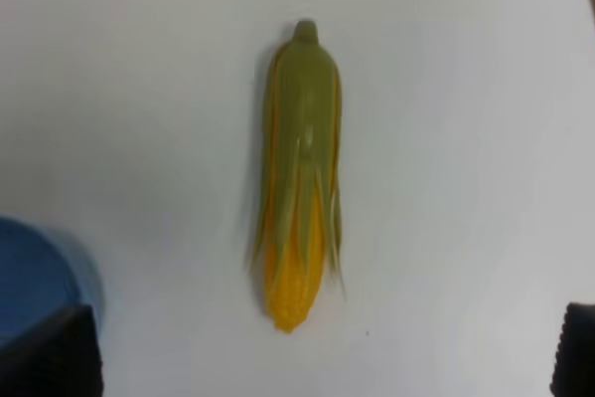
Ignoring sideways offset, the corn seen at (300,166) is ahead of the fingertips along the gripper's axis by 249 millimeters.
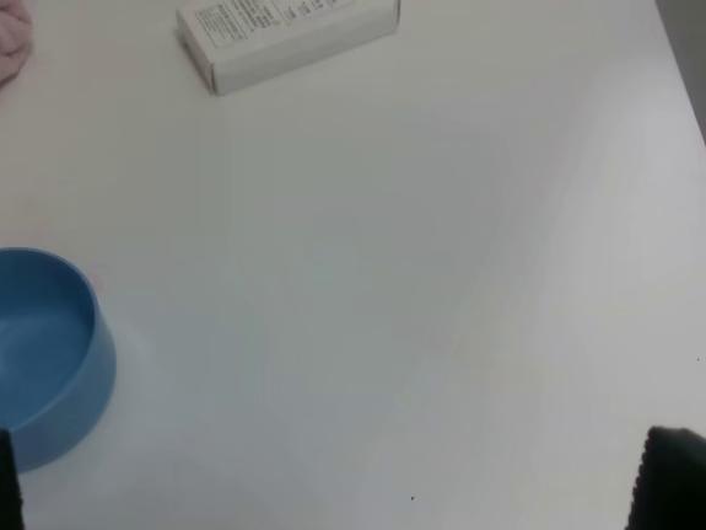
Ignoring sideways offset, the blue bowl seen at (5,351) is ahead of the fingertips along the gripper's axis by 288 millimeters.
